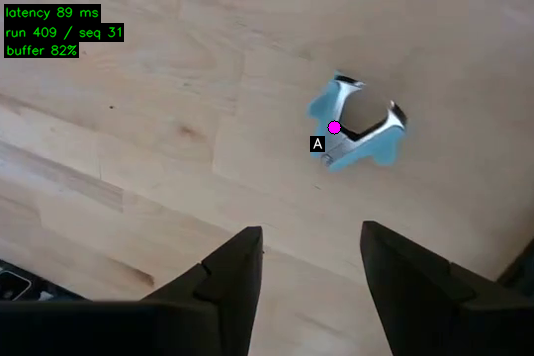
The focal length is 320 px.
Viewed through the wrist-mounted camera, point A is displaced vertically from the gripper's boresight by 0.9 inches up.
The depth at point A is 6.6 inches.
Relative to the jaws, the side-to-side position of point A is 0.7 inches to the right.
